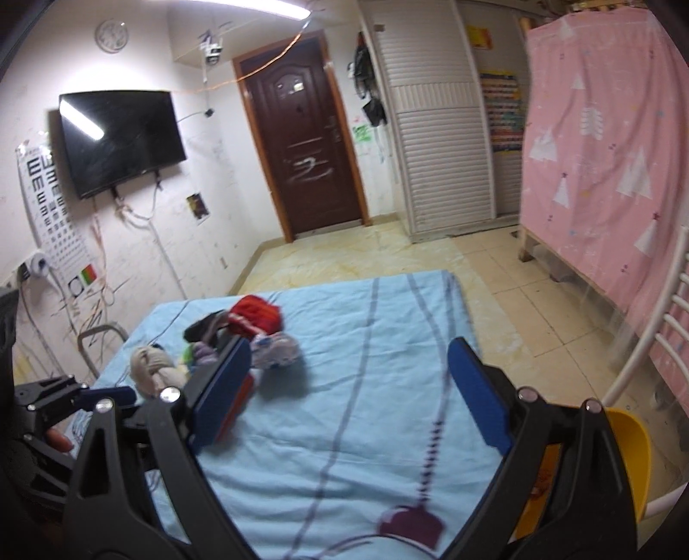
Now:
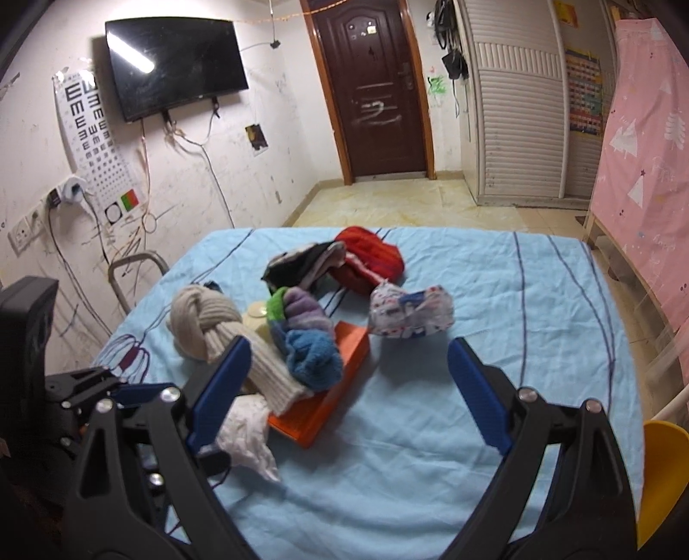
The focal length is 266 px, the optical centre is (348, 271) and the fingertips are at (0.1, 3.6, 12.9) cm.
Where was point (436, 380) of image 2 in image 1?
[293, 395]
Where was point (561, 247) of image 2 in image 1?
[420, 282]
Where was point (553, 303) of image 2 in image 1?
[394, 332]
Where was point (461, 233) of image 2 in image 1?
[330, 287]
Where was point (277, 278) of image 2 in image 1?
[190, 337]
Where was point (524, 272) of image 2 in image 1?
[374, 311]
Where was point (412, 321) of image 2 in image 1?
[266, 357]
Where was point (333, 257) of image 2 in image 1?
[220, 321]
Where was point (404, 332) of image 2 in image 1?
[265, 364]
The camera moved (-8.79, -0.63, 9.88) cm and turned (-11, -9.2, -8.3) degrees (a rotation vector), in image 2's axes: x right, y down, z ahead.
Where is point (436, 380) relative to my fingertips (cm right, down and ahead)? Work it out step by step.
Match in image 1: (293, 395)
Lens distortion: too large to triangulate
Depth by eye ~ 16.2 cm
Right of the camera ~ 5.9 cm
Down from the camera ~ 7.3 cm
From the fingertips = (right, down, depth) - fingertips = (5.9, 7.3, 16.2) - (0.1, 3.6, 12.9) = (5.8, 3.7, 3.3) cm
Between the fingers? no
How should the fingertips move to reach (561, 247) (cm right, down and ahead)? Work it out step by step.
Match in image 1: (420, 282)
Lens distortion: too large to triangulate
Depth by eye ~ 22.7 cm
Right of the camera ~ 24.0 cm
Down from the camera ~ -2.7 cm
From the fingertips = (right, down, depth) - fingertips = (24.0, -2.7, 22.7) - (0.1, 3.6, 12.9) = (23.9, -6.3, 9.8) cm
Between the fingers? no
